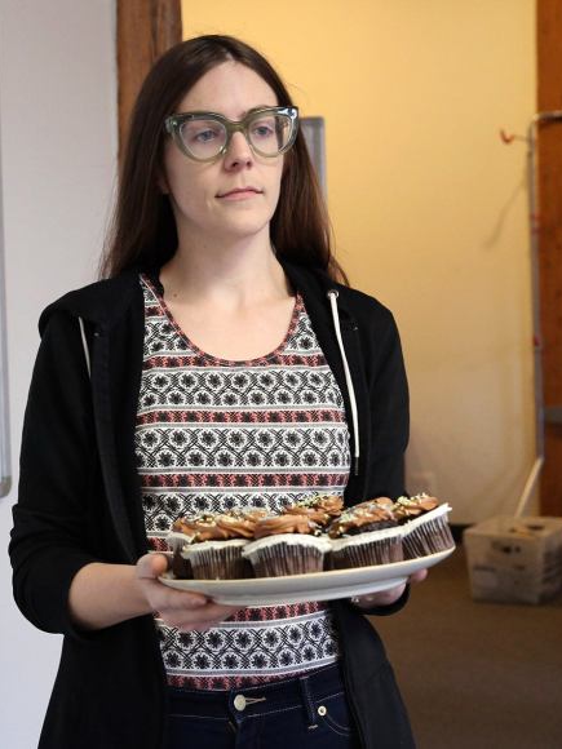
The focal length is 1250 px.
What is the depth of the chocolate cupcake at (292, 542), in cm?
121.0
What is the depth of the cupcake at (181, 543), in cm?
122.0
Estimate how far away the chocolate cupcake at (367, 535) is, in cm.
123.6
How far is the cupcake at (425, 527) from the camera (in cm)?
129.4
